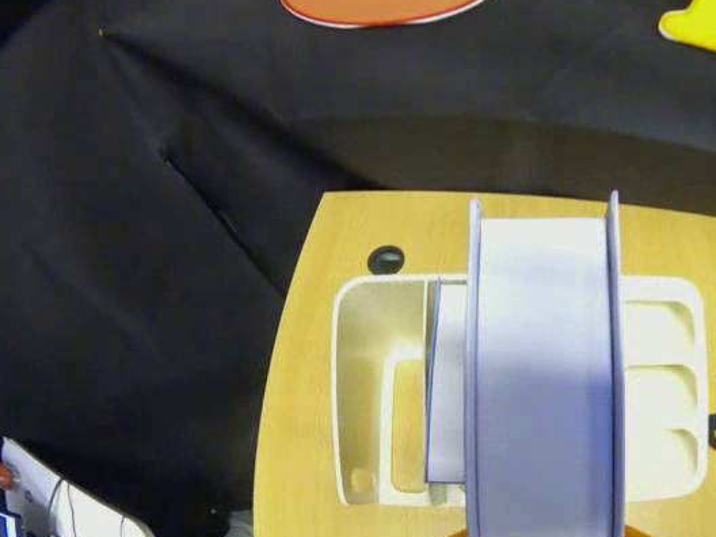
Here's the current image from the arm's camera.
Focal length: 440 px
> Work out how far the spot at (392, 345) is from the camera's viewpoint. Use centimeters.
Close to 47.4 cm.
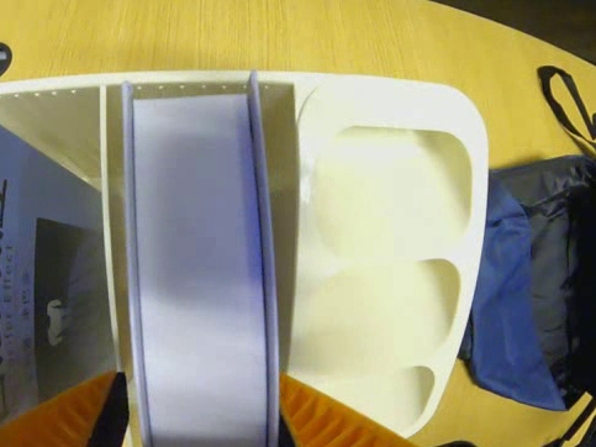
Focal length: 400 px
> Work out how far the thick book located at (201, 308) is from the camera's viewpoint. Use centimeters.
Close to 9.9 cm.
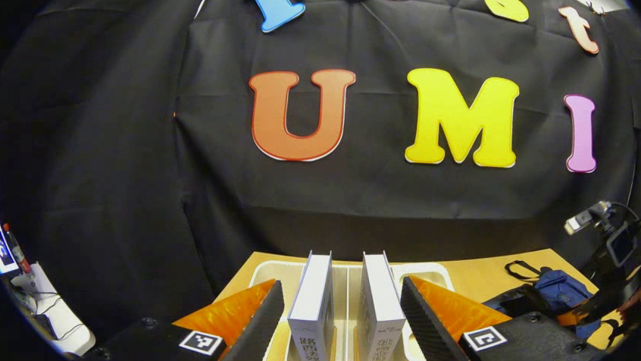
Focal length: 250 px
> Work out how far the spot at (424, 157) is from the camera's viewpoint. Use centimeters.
Close to 49.0 cm.
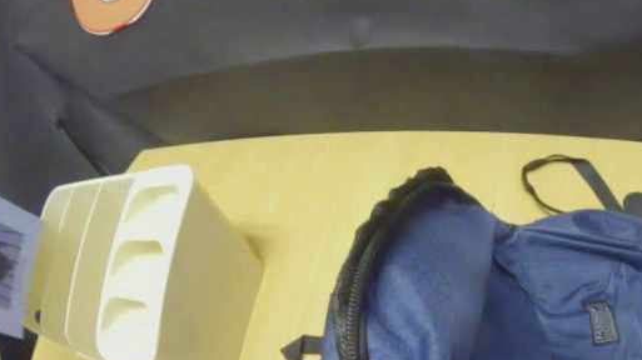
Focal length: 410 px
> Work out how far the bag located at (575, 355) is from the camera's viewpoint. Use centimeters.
Close to 29.3 cm.
